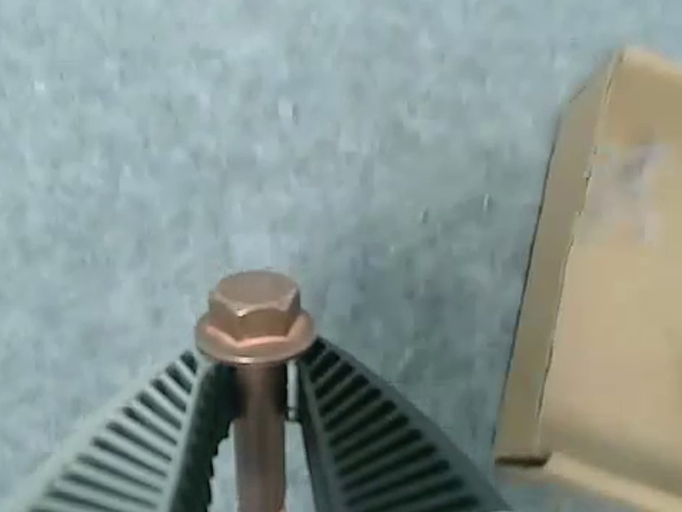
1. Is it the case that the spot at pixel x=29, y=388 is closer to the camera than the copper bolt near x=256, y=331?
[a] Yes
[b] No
[b]
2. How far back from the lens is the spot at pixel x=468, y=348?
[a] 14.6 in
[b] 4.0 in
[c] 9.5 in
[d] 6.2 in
[c]
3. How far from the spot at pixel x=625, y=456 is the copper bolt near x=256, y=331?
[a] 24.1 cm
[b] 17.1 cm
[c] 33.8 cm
[b]
